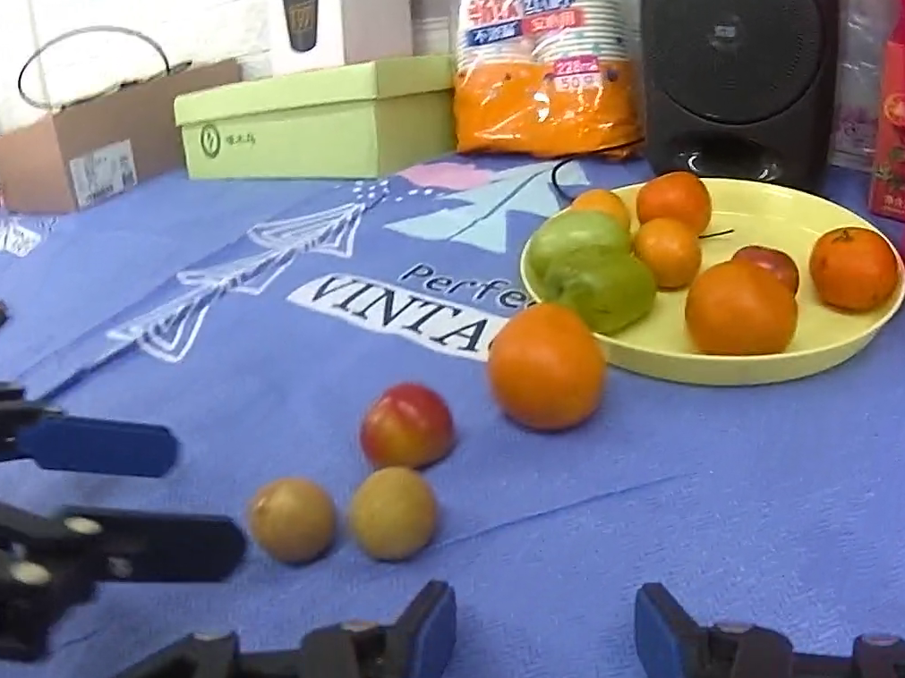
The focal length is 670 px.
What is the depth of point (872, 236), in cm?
26.5
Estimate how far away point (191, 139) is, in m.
0.55
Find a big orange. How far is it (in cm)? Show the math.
Location: (546, 360)
Edges: (518, 314), (573, 425)
Size in pixels = sqrt((573 - 518)^2 + (425 - 314)^2) = 124 px
True size ≈ 4.4 cm
Depth = focal length * true size / size in pixels = 670 * 4.4 / 124 = 23.8 cm
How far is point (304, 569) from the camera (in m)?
0.19
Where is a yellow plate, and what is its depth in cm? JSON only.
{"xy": [770, 215], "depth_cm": 35.2}
